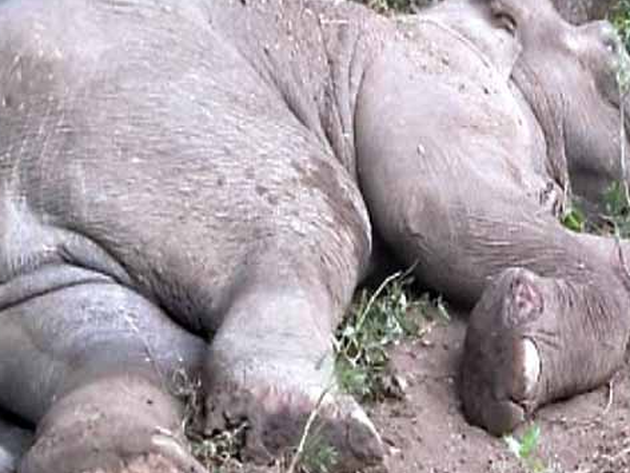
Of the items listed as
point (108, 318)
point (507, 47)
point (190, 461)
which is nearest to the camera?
point (190, 461)

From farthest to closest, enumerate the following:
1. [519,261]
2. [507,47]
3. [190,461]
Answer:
1. [507,47]
2. [519,261]
3. [190,461]

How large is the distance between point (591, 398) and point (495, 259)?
0.50 metres

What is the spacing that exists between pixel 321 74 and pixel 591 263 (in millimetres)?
1021

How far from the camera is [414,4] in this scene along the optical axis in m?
7.73

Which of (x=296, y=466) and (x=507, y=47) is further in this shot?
(x=507, y=47)

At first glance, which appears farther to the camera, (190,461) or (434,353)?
(434,353)

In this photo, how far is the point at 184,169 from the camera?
467 centimetres

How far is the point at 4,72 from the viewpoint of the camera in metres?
4.69

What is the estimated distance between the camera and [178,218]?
4595 mm

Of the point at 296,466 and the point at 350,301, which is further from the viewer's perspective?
the point at 350,301

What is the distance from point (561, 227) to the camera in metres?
5.44

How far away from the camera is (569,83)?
6487mm

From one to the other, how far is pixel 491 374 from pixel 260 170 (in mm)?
798

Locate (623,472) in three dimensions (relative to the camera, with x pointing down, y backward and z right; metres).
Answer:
(0.58, -4.49, 0.76)

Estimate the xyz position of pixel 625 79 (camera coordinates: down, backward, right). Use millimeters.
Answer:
(-555, -6504, 1098)

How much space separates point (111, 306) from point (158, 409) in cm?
47

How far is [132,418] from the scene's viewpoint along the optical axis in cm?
389

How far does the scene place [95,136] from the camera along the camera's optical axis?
4.61 meters

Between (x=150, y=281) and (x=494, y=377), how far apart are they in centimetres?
92

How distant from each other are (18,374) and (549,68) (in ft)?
8.85

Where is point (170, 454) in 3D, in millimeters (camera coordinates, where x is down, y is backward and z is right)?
(440, -3714, -292)

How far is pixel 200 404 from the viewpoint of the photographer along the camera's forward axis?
13.9 feet
